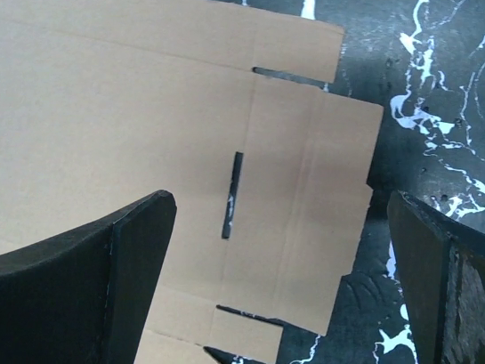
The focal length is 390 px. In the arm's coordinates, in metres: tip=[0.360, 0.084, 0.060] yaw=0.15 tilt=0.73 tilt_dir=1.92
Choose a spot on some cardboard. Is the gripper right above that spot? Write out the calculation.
Cardboard: at (97, 101)
Spot straight below the gripper: (298, 174)
Error right in the picture: about -0.108 m
Error up in the picture: about 0.037 m
Picture right, in the arm's axes = (cos(yaw), sin(yaw)) = (cos(0.15), sin(0.15)) = (0.989, 0.149)
Picture up, in the arm's axes = (-sin(yaw), cos(yaw)) = (-0.149, 0.989)
Move = error right * picture right + error up * picture up = -0.108 * (0.989, 0.149) + 0.037 * (-0.149, 0.989) = (-0.112, 0.021) m
New position = tip + move = (0.360, 0.084) + (-0.112, 0.021) = (0.248, 0.105) m
Distance to move = sqrt((-0.112)^2 + 0.021^2) = 0.114 m
Lined up (within 0.02 m)? 0.114 >= 0.02, so no
